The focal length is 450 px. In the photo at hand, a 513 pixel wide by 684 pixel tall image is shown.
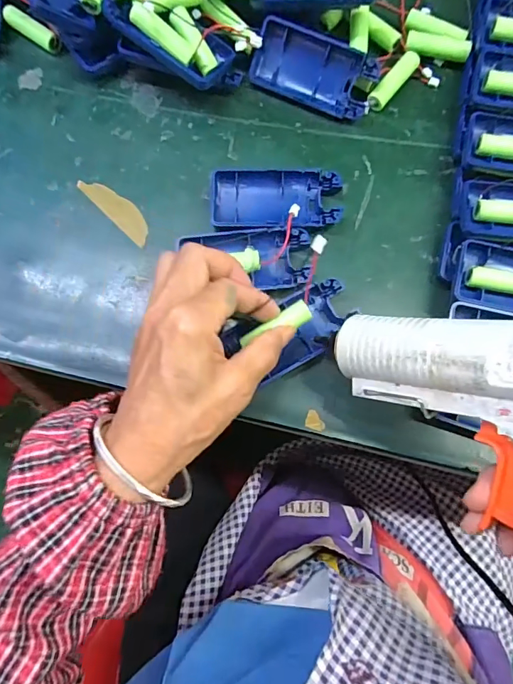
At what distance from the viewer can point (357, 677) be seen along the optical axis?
26.3cm

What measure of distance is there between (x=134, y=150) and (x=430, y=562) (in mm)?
474

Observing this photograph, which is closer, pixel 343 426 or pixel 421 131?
pixel 343 426

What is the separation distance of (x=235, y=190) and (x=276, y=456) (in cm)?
32.7

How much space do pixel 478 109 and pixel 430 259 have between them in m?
0.114

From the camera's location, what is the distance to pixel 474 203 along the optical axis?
30.8 cm

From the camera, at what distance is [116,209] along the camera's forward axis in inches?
13.27

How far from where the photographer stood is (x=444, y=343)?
22.6cm

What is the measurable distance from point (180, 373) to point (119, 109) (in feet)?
0.805

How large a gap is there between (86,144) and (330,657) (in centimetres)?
39.0

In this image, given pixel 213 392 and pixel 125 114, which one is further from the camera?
pixel 125 114

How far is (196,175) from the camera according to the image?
13.44 inches

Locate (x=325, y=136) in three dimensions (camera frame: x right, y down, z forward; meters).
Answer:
(0.053, -0.160, 0.348)

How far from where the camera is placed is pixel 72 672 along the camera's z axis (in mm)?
277

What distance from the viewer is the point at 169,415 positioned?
0.222 meters

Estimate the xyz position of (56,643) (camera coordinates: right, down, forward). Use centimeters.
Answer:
(-10.9, 16.5, 24.5)

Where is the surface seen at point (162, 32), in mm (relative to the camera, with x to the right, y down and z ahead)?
(-66, -216, 314)

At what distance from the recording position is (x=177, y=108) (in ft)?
1.162

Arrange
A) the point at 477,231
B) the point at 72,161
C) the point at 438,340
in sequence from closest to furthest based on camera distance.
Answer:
the point at 438,340 → the point at 477,231 → the point at 72,161

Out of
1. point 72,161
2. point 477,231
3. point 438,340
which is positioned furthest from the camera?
point 72,161

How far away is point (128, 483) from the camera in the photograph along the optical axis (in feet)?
0.738

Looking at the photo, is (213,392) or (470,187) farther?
(470,187)

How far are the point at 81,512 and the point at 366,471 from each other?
414mm
